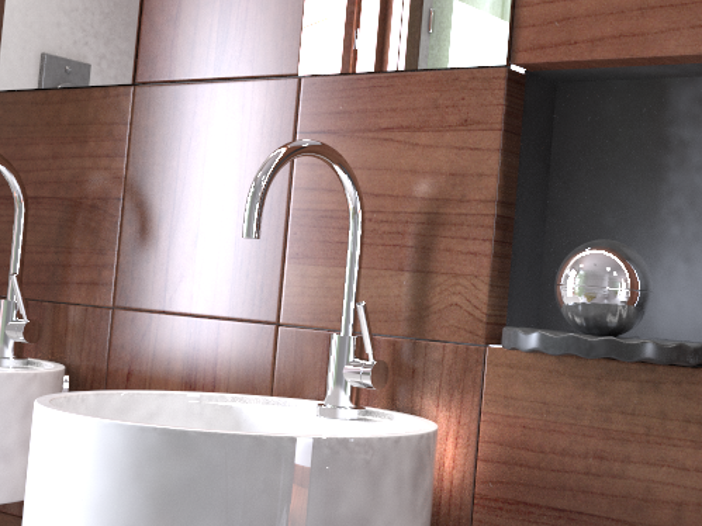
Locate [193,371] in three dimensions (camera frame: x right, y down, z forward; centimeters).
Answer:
(-21, 14, 169)

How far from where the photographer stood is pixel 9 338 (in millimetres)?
1844

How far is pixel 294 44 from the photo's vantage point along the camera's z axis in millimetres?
1614

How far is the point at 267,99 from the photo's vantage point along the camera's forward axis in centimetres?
164

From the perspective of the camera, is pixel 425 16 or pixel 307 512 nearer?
pixel 307 512

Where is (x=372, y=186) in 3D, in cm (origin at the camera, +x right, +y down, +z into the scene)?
(3, -9, 152)

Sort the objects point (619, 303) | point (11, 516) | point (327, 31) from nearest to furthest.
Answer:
1. point (619, 303)
2. point (327, 31)
3. point (11, 516)

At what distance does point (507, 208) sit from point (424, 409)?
0.25 metres

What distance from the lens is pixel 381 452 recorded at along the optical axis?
1.19 m

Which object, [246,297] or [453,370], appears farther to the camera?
[246,297]

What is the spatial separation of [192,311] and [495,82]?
1.79ft

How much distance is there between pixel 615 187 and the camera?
143cm

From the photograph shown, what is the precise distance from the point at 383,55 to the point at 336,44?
0.08 m

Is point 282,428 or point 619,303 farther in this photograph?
point 282,428

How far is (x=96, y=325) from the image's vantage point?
5.97 feet

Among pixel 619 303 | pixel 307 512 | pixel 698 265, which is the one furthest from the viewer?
pixel 698 265

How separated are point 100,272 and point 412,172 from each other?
563 mm

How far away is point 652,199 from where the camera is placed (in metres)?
1.40

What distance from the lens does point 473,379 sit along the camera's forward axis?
1399 mm

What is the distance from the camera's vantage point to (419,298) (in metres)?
1.46

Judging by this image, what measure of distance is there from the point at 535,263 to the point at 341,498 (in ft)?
1.46

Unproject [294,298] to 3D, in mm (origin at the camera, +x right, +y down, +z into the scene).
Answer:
(-69, 45, 1582)

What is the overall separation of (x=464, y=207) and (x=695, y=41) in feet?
1.07
